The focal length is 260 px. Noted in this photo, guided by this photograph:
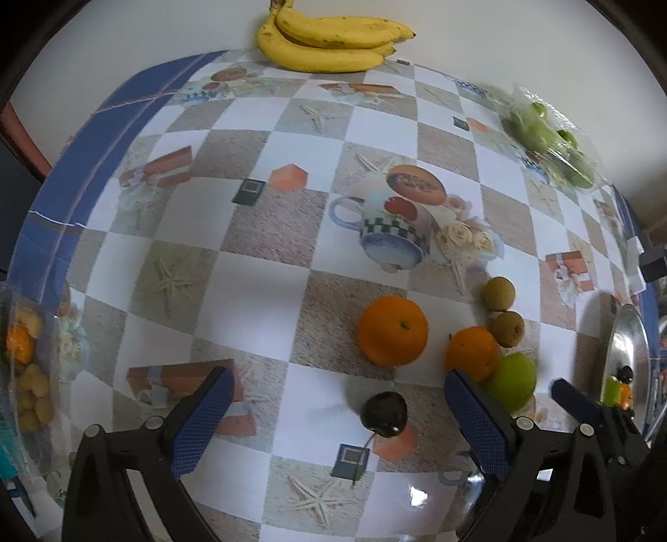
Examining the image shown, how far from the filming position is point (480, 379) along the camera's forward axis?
0.135m

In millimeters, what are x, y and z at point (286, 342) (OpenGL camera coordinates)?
(-32, -30, -155)

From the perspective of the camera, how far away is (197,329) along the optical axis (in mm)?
152

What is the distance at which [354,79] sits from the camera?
236mm

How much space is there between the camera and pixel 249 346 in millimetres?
152

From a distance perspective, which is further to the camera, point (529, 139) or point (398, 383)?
point (529, 139)

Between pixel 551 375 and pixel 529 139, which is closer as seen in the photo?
pixel 551 375

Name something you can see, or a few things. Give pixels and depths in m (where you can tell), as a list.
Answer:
- patterned table (259, 292): 0.162 m
- green fruit (511, 380): 0.127 m
- clear container (25, 367)
- dark cherry (384, 413): 0.130 m

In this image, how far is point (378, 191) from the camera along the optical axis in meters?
0.188

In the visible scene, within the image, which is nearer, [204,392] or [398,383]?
[204,392]

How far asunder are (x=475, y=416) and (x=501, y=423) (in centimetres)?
1.4

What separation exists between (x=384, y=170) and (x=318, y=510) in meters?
0.262

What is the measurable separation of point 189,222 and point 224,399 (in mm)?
141

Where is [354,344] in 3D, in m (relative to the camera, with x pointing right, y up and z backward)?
(0.010, -0.032, -0.158)

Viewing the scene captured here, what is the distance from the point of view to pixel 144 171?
0.589 ft

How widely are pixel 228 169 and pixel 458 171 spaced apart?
0.207 meters

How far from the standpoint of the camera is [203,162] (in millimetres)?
184

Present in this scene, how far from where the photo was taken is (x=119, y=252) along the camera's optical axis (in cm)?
15.9
